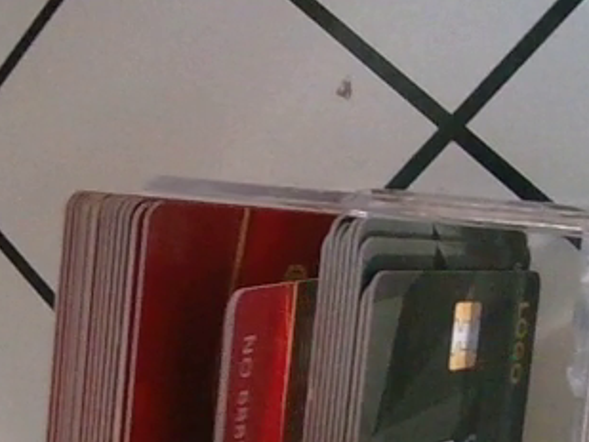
the red credit card at (262, 425) / the spot at (382, 220) distance = 3.3 centimetres
range to the spot at (149, 317) = 10.0 centimetres
distance the spot at (149, 317) to the spot at (44, 86) = 11.9 centimetres
the red credit card at (262, 425) depth estimate = 10.5 centimetres
depth of the spot at (44, 86) = 19.7 centimetres
